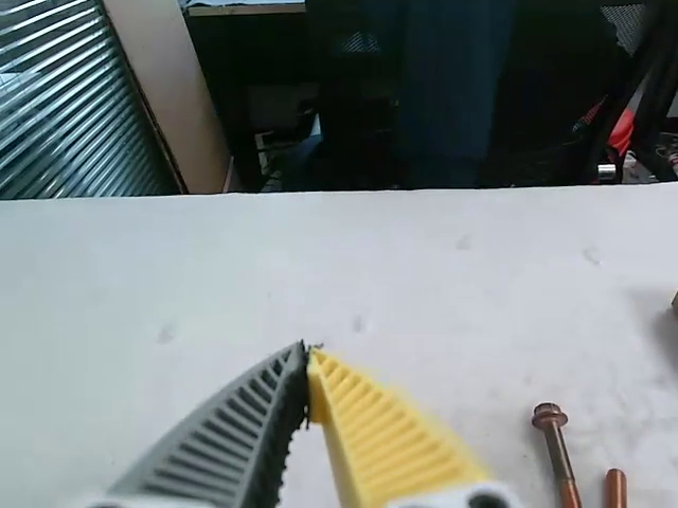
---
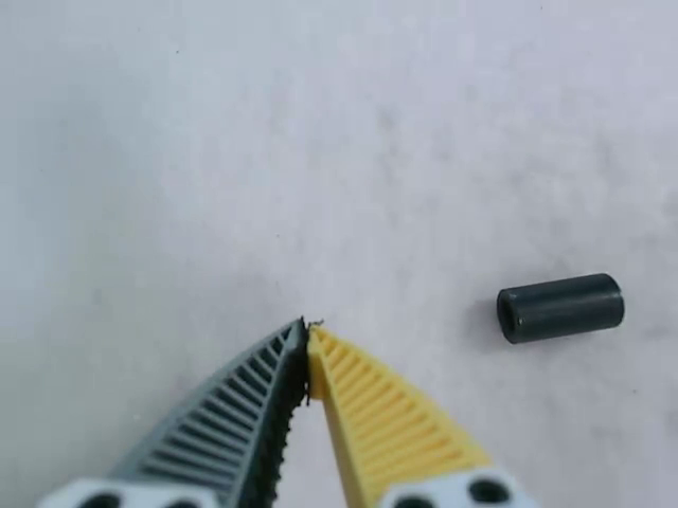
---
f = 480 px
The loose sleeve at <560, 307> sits 15 cm from the camera.
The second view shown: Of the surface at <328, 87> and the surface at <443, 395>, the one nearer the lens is the surface at <443, 395>.
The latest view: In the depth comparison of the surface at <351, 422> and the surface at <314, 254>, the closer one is the surface at <351, 422>.
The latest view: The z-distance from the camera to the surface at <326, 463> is 15 cm.
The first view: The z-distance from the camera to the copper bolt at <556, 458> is 26 cm.
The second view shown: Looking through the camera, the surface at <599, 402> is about 16 cm away.
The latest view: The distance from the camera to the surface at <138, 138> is 19 cm.
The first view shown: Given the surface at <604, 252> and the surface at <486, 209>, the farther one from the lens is the surface at <486, 209>.
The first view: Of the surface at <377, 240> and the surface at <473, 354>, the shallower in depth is the surface at <473, 354>.
